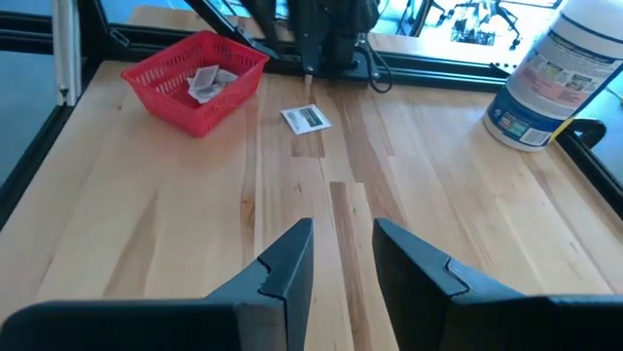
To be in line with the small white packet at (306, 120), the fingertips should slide 1 inch to the left.
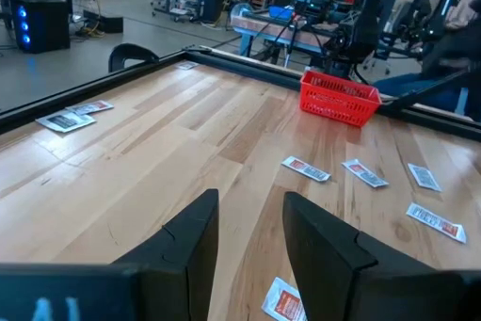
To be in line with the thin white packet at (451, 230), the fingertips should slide 10 inches to the right.
